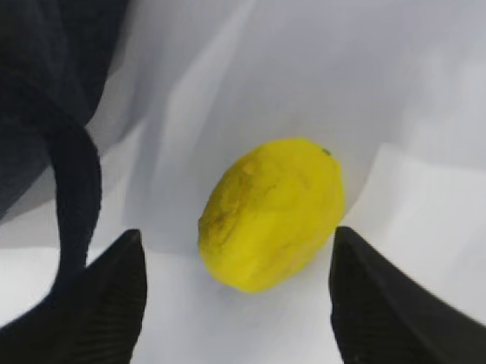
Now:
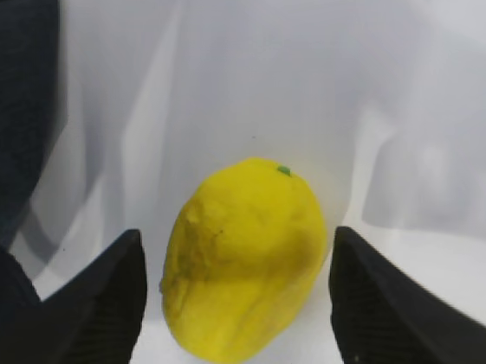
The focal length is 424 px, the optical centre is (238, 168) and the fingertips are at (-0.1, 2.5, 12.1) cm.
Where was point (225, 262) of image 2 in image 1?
[272, 210]
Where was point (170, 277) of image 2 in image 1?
[215, 215]
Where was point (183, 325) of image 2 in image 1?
[221, 253]
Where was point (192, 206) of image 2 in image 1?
[250, 162]
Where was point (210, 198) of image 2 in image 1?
[268, 159]
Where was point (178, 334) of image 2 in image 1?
[214, 260]
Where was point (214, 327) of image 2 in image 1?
[248, 258]
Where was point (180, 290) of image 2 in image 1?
[226, 226]
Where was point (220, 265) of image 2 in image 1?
[267, 211]
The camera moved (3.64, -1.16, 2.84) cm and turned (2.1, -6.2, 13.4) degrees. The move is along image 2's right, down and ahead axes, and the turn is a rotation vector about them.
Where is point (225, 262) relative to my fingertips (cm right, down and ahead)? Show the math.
In image 1: (272, 210)
Lens distortion: small
Without the rotation = (272, 210) rotated by (-2.1, 6.2, -13.4) degrees = (329, 212)
Shift in x = 329 − 225 = 104 px
Pixels from centre = 329 − 238 = 91 px
Depth = (focal length × move right − pixels from centre × move ahead) / shift = (424 × 3.64 − 91 × 2.84) / 104 = (1543.36 − 258.44) / 104 = 1284.92 / 104 = 12.4 cm
Right of the camera = (x − centre x) × depth / focal length = (225 − 238) × 12.4 / 424 = -0.4 cm
Down from the camera = (y − centre y) × depth / focal length = (262 − 168) × 12.4 / 424 = 2.7 cm
From the fingertips = (right, down, depth) − fingertips = (-0.4, 2.7, 12.4) − (-0.1, 2.5, 12.1) = (-0.3, 0.2, 0.3) cm
Would the fingertips close on that exact spot? yes
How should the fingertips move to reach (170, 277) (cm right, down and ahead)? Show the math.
In image 1: (215, 215)
Lens distortion: small
Without the rotation = (215, 215) rotated by (-2.1, 6.2, -13.4) degrees = (274, 229)
Shift in x = 274 − 170 = 104 px
Pixels from centre = 274 − 238 = 36 px
Depth = (focal length × move right − pixels from centre × move ahead) / shift = (424 × 3.64 − 36 × 2.84) / 104 = (1543.36 − 102.24) / 104 = 1441.12 / 104 = 13.9 cm
Right of the camera = (x − centre x) × depth / focal length = (170 − 238) × 13.9 / 424 = -2.2 cm
Down from the camera = (y − centre y) × depth / focal length = (277 − 168) × 13.9 / 424 = 3.6 cm
From the fingertips = (right, down, depth) − fingertips = (-2.2, 3.6, 13.9) − (-0.1, 2.5, 12.1) = (-2.1, 1.1, 1.8) cm
Would the fingertips close on that exact spot? maybe
